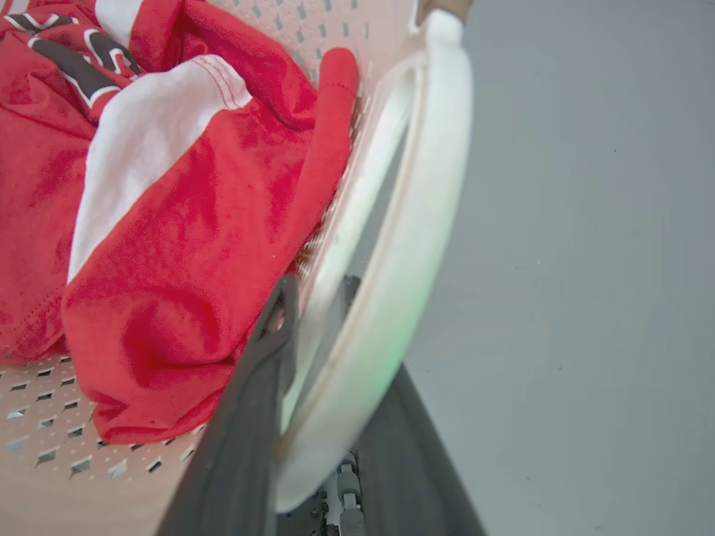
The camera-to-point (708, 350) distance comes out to thirty-five centimetres.
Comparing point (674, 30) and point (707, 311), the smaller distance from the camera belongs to point (707, 311).
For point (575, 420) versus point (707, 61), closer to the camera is point (575, 420).
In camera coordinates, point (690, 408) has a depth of thirty-four centimetres.
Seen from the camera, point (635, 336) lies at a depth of thirty-four centimetres.
